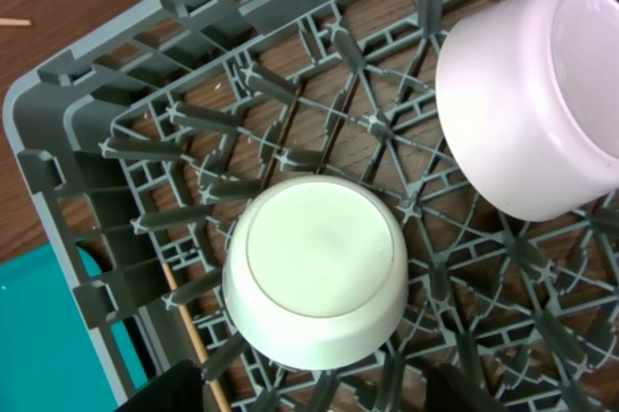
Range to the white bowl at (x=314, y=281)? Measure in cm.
It's 23 centimeters away.

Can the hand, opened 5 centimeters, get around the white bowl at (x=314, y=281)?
no

